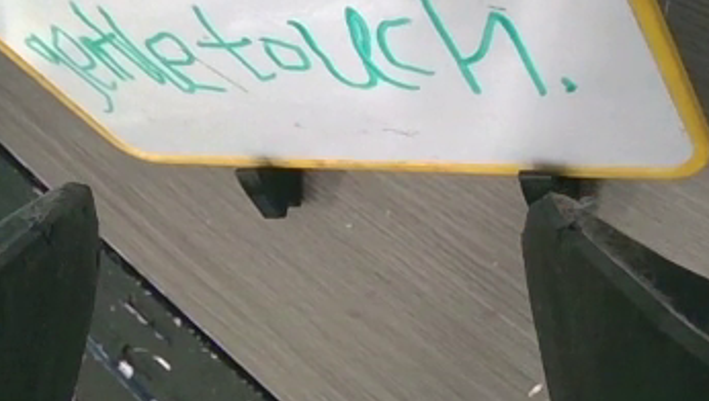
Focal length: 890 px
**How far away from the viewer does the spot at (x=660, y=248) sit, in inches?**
13.4 in.

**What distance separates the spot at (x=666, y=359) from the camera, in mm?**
93 mm.

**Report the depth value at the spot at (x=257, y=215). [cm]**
45.9 cm.

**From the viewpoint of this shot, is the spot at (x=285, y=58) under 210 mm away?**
No.

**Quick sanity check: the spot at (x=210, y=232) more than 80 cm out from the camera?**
No.

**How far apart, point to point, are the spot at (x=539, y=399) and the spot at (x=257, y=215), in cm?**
16.7 cm.

